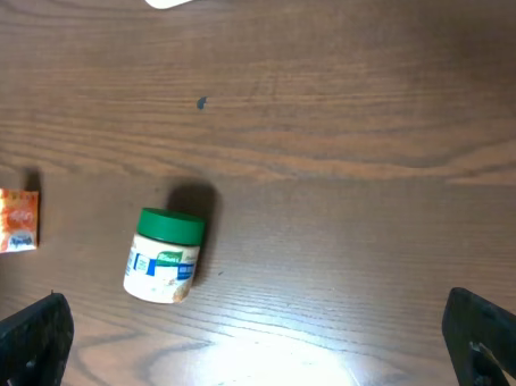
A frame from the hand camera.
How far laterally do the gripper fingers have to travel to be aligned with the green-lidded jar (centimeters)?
left: 7.8 centimetres
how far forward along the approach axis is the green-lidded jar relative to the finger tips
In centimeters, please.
22.9 centimetres
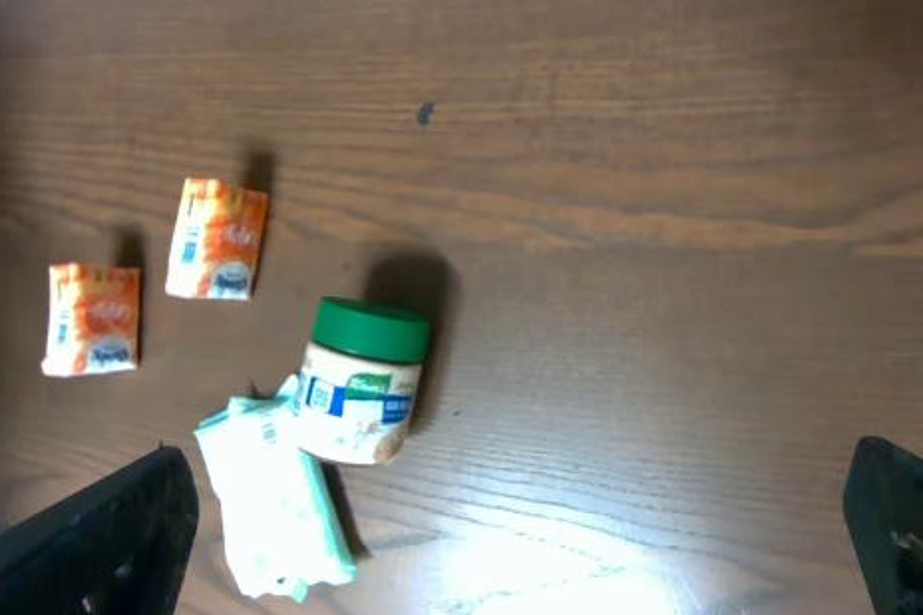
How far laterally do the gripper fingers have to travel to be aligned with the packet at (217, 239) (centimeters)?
left: 18.5 centimetres
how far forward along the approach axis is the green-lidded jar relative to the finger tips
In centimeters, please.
22.9 centimetres
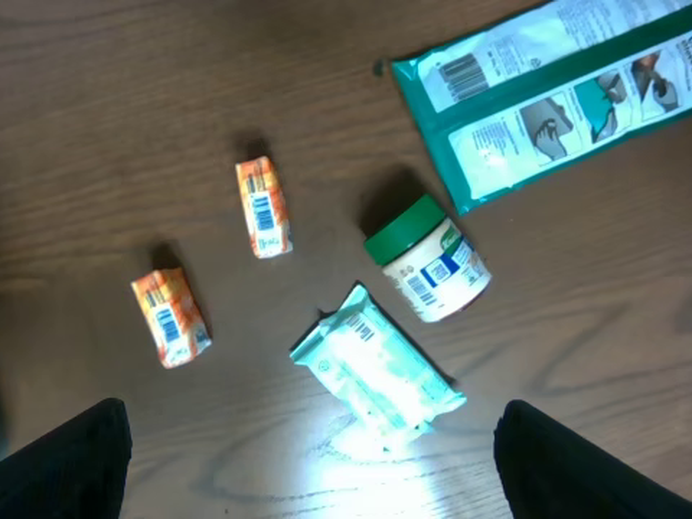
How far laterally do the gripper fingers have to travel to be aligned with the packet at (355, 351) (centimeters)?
right: 3.9 centimetres
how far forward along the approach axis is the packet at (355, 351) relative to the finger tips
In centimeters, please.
24.7 centimetres
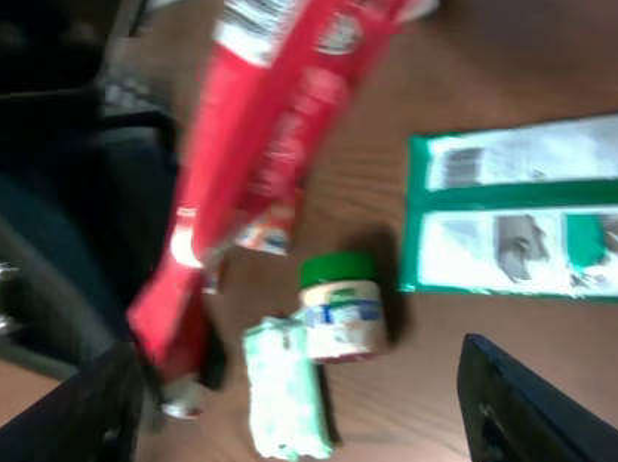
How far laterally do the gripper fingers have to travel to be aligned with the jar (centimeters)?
right: 4.0 centimetres
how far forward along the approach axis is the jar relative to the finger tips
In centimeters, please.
24.0 centimetres
